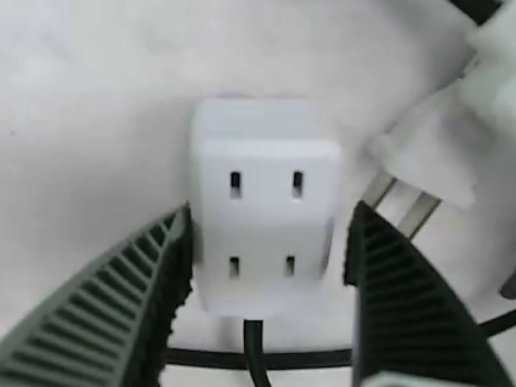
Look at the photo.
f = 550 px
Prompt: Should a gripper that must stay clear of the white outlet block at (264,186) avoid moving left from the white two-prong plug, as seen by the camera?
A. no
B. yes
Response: B

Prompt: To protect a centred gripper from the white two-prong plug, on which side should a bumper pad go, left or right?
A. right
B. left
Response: A

